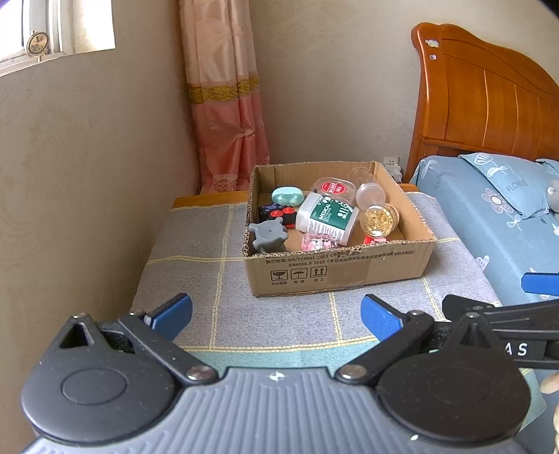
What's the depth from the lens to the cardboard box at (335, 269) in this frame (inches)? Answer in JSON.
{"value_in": 12.5}
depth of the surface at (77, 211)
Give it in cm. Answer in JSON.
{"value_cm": 30.0}
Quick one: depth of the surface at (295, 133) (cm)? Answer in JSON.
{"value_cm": 111.7}
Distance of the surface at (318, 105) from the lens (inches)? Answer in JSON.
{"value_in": 40.8}
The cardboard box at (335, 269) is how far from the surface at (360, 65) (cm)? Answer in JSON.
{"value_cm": 101.5}
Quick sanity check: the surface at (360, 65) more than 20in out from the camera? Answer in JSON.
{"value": true}
